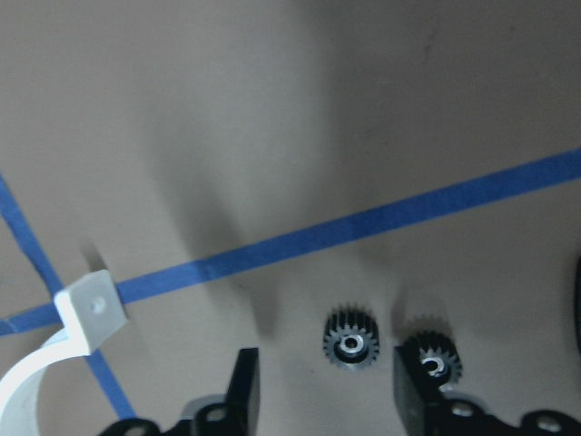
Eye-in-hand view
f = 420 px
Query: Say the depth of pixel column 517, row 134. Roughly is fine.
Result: 14 cm
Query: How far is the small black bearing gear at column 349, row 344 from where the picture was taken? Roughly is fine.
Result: 16 cm
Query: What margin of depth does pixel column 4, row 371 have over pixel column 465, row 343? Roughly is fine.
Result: 4 cm
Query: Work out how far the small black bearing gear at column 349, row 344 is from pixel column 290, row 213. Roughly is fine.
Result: 6 cm
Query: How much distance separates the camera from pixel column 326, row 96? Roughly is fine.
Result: 14 cm
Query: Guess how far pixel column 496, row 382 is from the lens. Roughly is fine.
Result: 17 cm
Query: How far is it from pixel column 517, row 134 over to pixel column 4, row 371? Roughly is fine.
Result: 24 cm
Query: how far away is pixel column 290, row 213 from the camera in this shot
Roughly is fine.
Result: 15 cm
